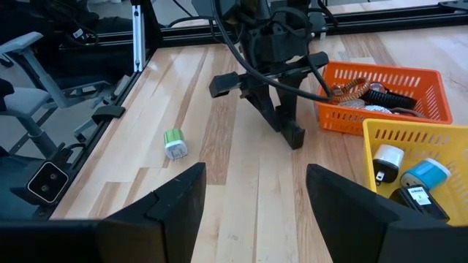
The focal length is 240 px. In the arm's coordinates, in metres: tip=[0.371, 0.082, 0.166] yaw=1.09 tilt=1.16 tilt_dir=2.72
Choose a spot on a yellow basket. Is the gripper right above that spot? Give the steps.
Yellow basket: at (436, 142)
Spot straight below the gripper: below the image
Offset right in the image ≈ 0.211 m
Offset up in the image ≈ 0.127 m
Image right, in the arm's axes = (cos(yaw), sin(yaw)) = (cos(1.09), sin(1.09)) = (0.462, 0.887)
Image up, in the arm's axes = (-sin(yaw), cos(yaw)) = (-0.887, 0.462)
Move = offset right · image right + offset up · image up = 0.211 · (0.462, 0.887) + 0.127 · (-0.887, 0.462) = (-0.015, 0.246) m
Goal = tip + move = (0.371, 0.082) + (-0.015, 0.246) = (0.356, 0.328) m
Length of the move = √((-0.015)² + 0.246²) = 0.246 m
Lined up (within 0.02 m)? 0.246 ≥ 0.02, so no
